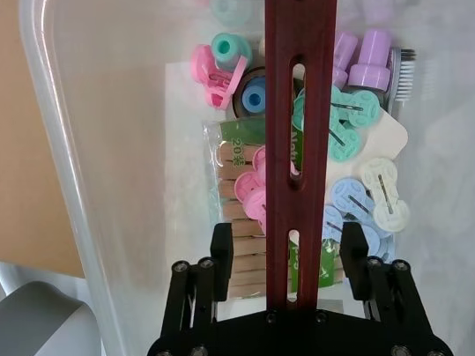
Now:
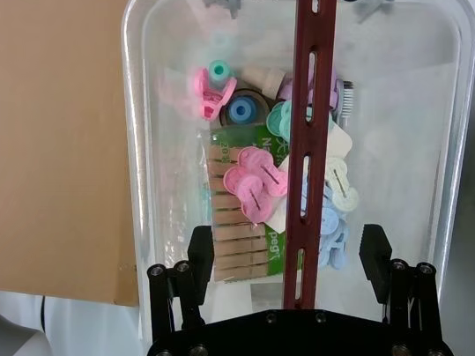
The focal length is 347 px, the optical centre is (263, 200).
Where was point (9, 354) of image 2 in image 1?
[55, 328]
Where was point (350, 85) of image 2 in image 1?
[410, 56]
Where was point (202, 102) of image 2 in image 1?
[207, 89]
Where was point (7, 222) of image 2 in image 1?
[37, 209]
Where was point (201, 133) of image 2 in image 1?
[207, 128]
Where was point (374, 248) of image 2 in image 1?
on the gripper
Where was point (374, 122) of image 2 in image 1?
[444, 109]
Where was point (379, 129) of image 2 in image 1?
[450, 117]
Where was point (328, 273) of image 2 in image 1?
hidden
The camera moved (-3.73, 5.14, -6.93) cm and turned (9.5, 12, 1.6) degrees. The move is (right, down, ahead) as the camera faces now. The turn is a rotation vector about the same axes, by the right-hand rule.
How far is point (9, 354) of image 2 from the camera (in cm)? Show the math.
Same point in image 1: (55, 328)
Lens distortion: small
Corrected for the turn = (55, 328) rotated by (-9.5, -12, -1.6) degrees = (-82, 439)
Parallax in x = -82 - 9 = -91 px
Pixels from centre = -82 - 263 = -345 px
Depth = (focal length * move right - pixels from centre * move ahead) / parallax = (347 * (-3.73) - (-345) * (-6.93)) / (-91) = (-1294.31 - 2390.85) / (-91) = -3685.16 / (-91) = 40.5 cm
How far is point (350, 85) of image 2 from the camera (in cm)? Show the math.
Same point in image 1: (410, 56)
Lens distortion: small
Corrected for the turn = (410, 56) rotated by (-9.5, -12, -1.6) degrees = (322, 124)
Parallax in y = 124 - 85 = 39 px
Pixels from centre = 124 - 200 = -76 px
Depth = (focal length * move down - pixels from centre * move ahead) / parallax = (347 * 5.14 - (-76) * (-6.93)) / 39 = (1783.58 - 526.68) / 39 = 1256.9 / 39 = 32.2 cm
